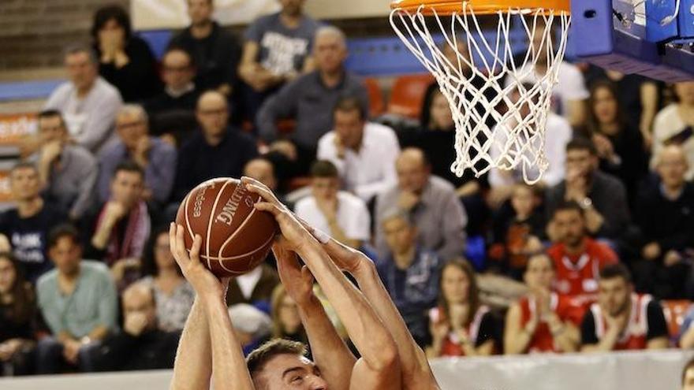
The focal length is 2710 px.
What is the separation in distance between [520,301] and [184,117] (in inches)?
225

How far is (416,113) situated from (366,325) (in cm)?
1244

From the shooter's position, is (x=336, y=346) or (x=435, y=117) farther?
(x=435, y=117)

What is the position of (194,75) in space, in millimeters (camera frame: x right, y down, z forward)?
(-1198, -941, 21281)

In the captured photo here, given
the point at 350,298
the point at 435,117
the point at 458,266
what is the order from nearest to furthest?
the point at 350,298
the point at 458,266
the point at 435,117

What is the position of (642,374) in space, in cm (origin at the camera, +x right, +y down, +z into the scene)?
(143, 87, 1312)

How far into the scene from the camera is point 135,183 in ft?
62.1

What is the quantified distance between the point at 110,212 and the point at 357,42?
467 cm

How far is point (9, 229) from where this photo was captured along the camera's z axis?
1933 cm

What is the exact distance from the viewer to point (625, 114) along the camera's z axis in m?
18.5

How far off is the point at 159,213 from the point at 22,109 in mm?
4882

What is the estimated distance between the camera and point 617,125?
1820 cm

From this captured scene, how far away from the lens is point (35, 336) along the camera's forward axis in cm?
1766

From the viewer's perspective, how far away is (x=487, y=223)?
18.2 m

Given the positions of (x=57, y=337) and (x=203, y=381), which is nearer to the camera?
(x=203, y=381)

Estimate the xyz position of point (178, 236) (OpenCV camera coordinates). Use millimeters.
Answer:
(-560, 139, 9008)

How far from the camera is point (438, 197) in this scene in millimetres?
17547

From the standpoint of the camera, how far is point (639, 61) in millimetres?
9039

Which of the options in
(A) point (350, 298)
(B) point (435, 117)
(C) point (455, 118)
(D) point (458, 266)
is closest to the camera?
(A) point (350, 298)

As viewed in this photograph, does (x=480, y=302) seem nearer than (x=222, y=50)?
Yes

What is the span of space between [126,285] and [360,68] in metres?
5.23

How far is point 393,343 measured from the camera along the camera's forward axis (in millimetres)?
9109

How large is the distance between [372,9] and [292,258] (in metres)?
14.0
